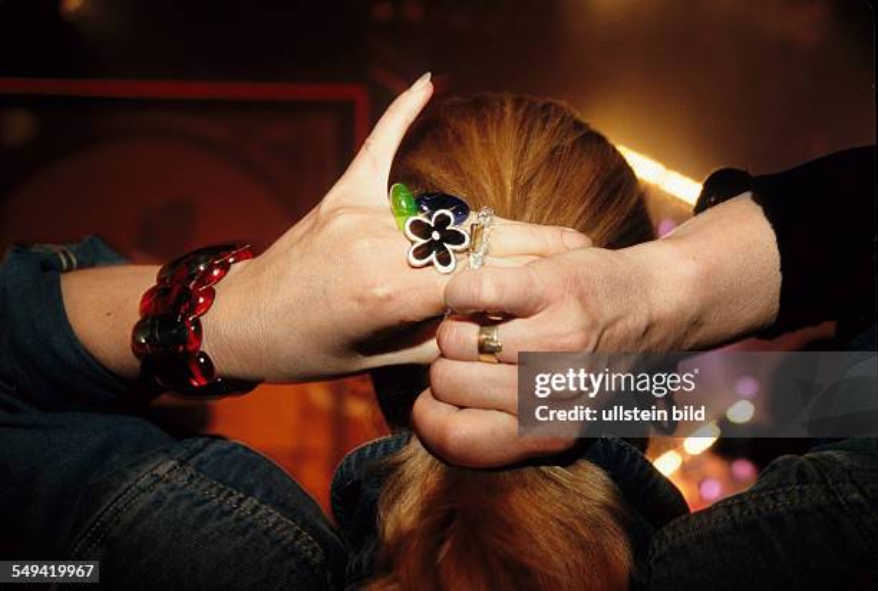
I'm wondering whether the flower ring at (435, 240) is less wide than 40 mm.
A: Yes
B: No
A
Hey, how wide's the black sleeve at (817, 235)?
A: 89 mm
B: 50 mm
A
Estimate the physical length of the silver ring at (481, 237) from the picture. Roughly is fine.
27 mm.
